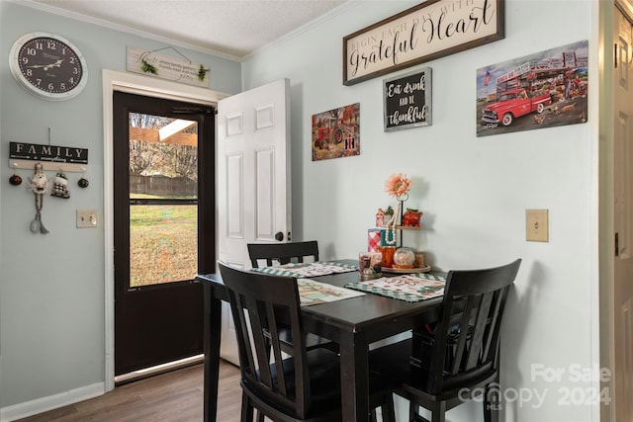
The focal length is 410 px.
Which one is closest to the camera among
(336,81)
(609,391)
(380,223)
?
(609,391)

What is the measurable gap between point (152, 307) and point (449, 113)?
2.34 meters

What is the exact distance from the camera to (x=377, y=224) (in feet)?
6.74

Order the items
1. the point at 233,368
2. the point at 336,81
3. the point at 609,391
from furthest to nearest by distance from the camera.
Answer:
1. the point at 233,368
2. the point at 336,81
3. the point at 609,391

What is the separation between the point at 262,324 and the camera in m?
1.29

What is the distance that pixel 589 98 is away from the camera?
145 cm

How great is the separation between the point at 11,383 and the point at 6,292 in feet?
1.67

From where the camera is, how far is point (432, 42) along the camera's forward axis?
1.90 meters

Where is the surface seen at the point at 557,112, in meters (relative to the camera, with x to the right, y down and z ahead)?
(0.89, -0.37, 1.53)

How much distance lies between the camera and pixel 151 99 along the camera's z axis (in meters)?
2.89

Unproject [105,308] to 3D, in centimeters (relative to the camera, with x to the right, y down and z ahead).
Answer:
(-133, 62, 260)

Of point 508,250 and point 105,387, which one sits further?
point 105,387

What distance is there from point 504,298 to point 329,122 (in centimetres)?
142

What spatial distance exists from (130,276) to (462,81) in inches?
94.6

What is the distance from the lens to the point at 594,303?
145 cm

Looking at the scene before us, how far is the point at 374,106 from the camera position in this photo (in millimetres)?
2201

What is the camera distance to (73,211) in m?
2.47

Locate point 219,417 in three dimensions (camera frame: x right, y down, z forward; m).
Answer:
(-0.54, 1.14, 2.26)

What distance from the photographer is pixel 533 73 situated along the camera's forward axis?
160 cm

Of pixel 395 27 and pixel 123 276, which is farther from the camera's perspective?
pixel 123 276

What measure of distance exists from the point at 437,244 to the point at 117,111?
2226 mm

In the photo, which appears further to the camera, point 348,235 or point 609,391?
point 348,235

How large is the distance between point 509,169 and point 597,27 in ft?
1.85
